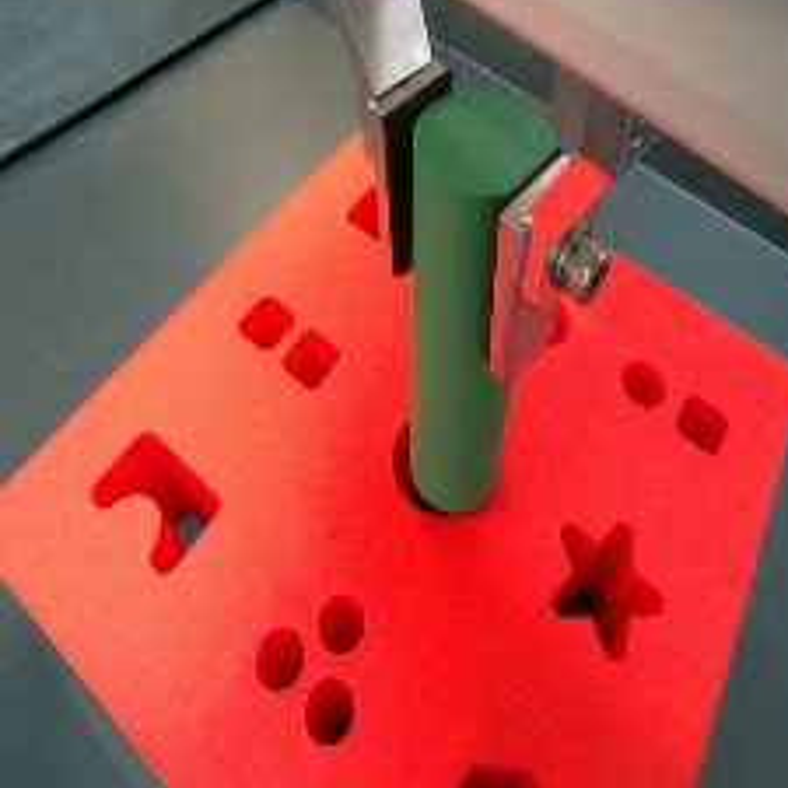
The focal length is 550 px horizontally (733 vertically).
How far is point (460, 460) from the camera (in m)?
0.171
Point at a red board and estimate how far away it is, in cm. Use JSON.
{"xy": [334, 660], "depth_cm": 17.0}
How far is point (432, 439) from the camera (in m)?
0.169
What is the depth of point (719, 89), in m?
0.062
